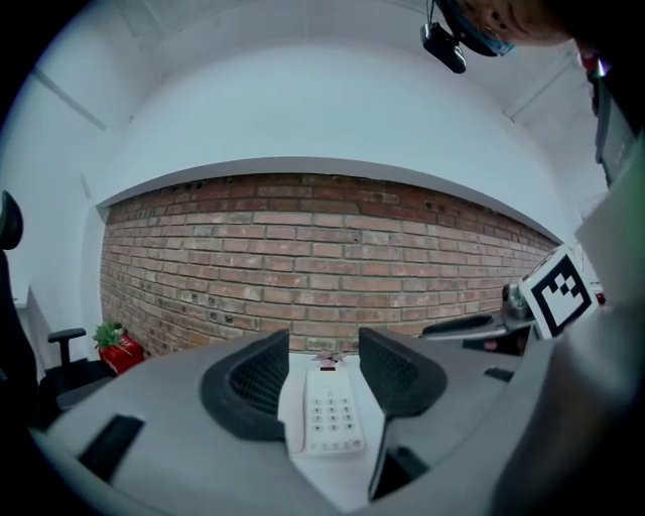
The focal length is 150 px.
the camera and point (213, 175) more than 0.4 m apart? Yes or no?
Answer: yes
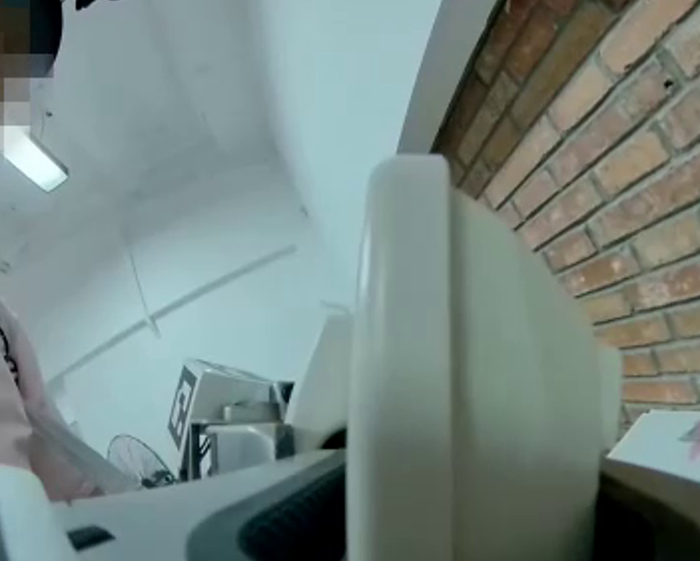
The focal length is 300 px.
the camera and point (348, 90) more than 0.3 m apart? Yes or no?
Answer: yes
